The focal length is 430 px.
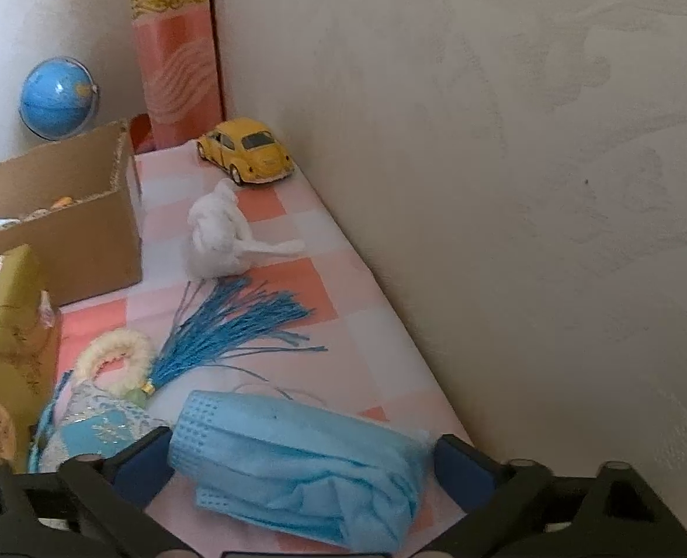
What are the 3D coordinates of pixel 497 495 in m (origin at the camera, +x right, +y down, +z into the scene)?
(0.031, 0.040, 0.073)

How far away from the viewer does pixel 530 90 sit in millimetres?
112

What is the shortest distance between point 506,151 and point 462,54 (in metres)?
0.040

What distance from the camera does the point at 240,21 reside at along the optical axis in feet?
1.596

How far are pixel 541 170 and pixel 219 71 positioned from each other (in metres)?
0.813

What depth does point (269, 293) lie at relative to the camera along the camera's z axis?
0.757ft

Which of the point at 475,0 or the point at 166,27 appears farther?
the point at 166,27

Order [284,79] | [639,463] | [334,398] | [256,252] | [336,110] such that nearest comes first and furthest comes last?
[639,463] < [334,398] < [256,252] < [336,110] < [284,79]

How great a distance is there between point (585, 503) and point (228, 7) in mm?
699

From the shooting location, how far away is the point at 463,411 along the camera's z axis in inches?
7.04

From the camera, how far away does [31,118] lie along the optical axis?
0.789m

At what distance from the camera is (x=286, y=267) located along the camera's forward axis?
0.821 ft

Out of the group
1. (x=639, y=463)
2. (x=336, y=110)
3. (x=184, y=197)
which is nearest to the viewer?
(x=639, y=463)

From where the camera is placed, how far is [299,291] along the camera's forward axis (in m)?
0.233

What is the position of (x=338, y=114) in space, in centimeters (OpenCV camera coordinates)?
(-0.2, -10.3, 26.0)

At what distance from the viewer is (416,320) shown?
0.698ft

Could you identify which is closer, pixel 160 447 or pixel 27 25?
pixel 160 447

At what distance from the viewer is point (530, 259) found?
0.129 metres

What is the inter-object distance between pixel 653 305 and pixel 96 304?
260 millimetres

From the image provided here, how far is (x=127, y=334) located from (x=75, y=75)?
954 mm

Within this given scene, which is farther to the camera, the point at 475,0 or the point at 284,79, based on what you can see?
the point at 284,79

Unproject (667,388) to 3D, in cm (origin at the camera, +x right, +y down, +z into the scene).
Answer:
(8.1, 2.3, 8.3)

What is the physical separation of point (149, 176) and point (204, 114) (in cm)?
48.0
